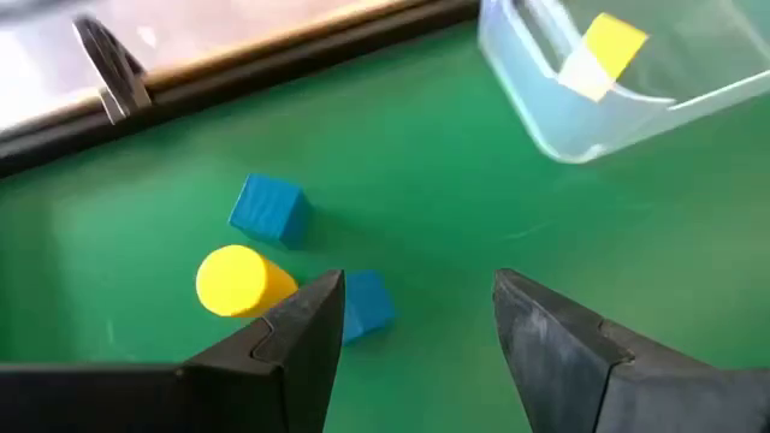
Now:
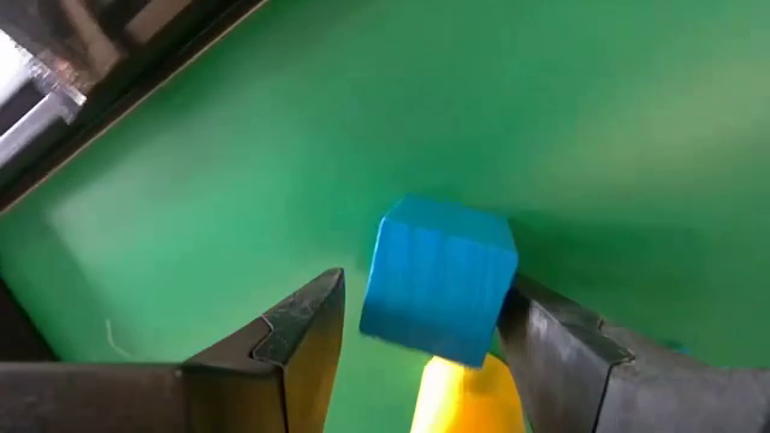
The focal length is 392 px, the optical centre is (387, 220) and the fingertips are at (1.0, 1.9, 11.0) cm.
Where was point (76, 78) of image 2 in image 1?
[124, 103]
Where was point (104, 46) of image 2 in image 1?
[142, 95]
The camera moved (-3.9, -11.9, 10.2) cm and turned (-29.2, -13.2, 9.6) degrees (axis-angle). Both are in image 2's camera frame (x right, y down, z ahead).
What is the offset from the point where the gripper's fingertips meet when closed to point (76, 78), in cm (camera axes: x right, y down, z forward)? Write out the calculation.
Same point in image 1: (124, 103)
Lens distortion: small
With the camera's turn undone = (124, 103) rotated by (29.2, 13.2, -9.6) degrees = (151, -86)
Shift in y = -86 − 78 = -164 px
Pixels from centre = -86 − 220 = -306 px
Depth = (focal length × move down − pixels from centre × move ahead) ÷ shift = (392 × (-11.9) − (-306) × 10.2) ÷ (-164) = (-4664.8 − (-3121.2)) ÷ (-164) = -1543.6 ÷ (-164) = 9.4 cm
Right of the camera ≈ -7.6 cm
Down from the camera ≈ -3.4 cm
Offset = (right, down, depth) − fingertips = (-7.6, -3.4, 9.4) − (1.0, 1.9, 11.0) = (-8.6, -5.3, -1.6) cm
Between the fingers? no
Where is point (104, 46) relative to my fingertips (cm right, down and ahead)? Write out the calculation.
Same point in image 1: (142, 95)
Lens distortion: small
With the camera's turn undone = (142, 95) rotated by (29.2, 13.2, -9.6) degrees = (163, -103)
Shift in y = -103 − 46 = -149 px
Pixels from centre = -103 − 220 = -323 px
Depth = (focal length × move down − pixels from centre × move ahead) ÷ shift = (392 × (-11.9) − (-323) × 10.2) ÷ (-149) = (-4664.8 − (-3294.6)) ÷ (-149) = -1370.2 ÷ (-149) = 9.2 cm
Right of the camera ≈ -6.8 cm
Down from the camera ≈ -4.1 cm
Offset = (right, down, depth) − fingertips = (-6.8, -4.1, 9.2) − (1.0, 1.9, 11.0) = (-7.8, -6.0, -1.8) cm
Between the fingers? no
